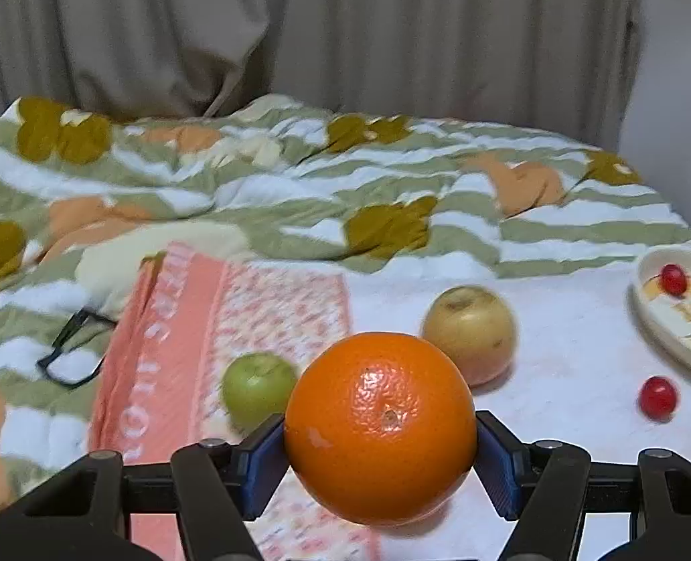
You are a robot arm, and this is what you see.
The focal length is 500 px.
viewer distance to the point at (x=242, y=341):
387 mm
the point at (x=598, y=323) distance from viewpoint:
408 mm
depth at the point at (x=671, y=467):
81 mm
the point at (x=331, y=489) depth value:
123 mm
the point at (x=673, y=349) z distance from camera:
357 mm
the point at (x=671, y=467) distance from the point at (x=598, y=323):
364 mm
